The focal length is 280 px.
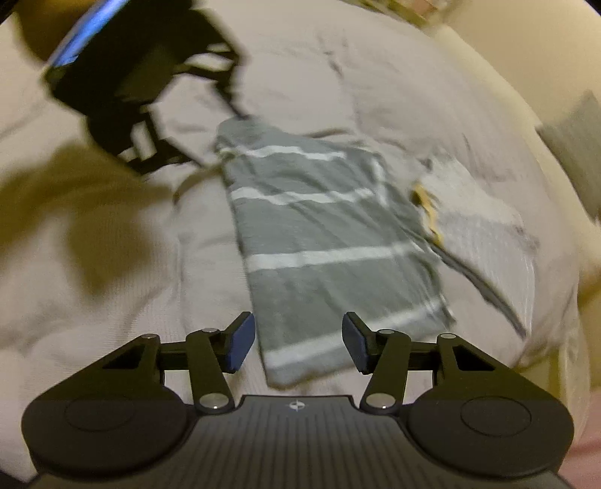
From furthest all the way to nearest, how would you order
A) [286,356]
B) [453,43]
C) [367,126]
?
[453,43]
[367,126]
[286,356]

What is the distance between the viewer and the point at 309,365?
0.225 m

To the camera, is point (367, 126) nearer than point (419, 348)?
No

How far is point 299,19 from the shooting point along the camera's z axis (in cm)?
59.7

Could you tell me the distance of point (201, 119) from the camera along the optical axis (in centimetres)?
32.6

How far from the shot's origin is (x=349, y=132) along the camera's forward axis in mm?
433

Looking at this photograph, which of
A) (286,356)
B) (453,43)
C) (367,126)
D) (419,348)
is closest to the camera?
(419,348)

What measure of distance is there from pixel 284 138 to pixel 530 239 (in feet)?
1.793

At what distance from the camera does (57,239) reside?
0.186 meters

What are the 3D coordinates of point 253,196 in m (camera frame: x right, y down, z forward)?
(-0.046, -0.060, 0.282)

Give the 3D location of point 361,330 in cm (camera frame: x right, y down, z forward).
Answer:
(2.4, 2.9, 10.5)

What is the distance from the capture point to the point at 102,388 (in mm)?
51

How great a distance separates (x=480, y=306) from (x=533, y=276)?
23.6 centimetres

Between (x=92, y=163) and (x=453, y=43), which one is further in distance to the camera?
(x=453, y=43)

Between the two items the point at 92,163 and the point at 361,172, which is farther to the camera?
the point at 361,172

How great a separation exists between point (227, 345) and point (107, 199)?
22.3cm

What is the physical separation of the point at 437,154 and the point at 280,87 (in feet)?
1.053

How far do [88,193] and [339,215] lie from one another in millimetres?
267

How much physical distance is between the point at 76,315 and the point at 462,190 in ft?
1.851

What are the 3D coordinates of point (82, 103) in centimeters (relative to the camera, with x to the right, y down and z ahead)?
(-14.2, -10.0, 12.4)

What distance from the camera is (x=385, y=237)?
321mm

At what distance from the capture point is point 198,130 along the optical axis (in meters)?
0.315

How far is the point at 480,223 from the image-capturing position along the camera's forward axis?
0.405 meters
